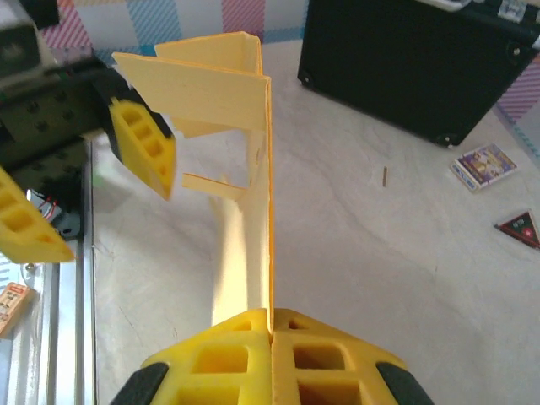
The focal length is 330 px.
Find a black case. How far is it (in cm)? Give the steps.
Position in the image: (424, 67)
Edge pixels: (299, 72), (520, 72)
Size in pixels = 520 - 299 = 221 px
Actual size ≈ 31.5 cm
Distance = focal length × actual size / size in pixels = 330 × 31.5 / 221 = 47.0 cm
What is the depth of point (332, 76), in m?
0.551
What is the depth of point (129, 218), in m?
0.470
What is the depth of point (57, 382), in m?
0.368
